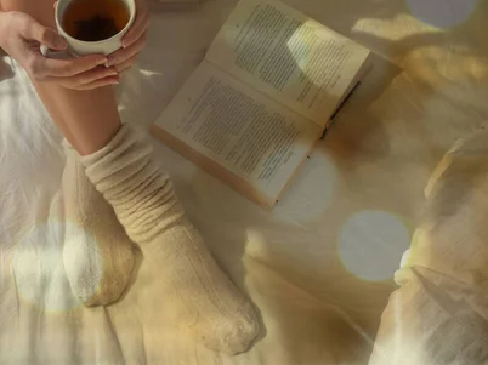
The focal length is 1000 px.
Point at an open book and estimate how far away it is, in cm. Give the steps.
Pixel: (261, 96)
Endpoints: (203, 169), (319, 26)
Size in pixels = √((319 - 203)² + (169 - 26)²) = 184 px
Actual size ≈ 24.8 cm
Distance = focal length · actual size / size in pixels = 1000 · 24.8 / 184 = 134.8 cm
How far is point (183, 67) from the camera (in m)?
1.388
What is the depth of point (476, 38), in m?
1.370
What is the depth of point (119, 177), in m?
1.225
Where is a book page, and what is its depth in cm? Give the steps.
Pixel: (287, 56)
Endpoints: (226, 23), (350, 87)
Size in pixels = √((350 - 226)² + (87 - 23)²) = 140 px
Actual size ≈ 19.0 cm
Distance = focal length · actual size / size in pixels = 1000 · 19.0 / 140 = 135.7 cm
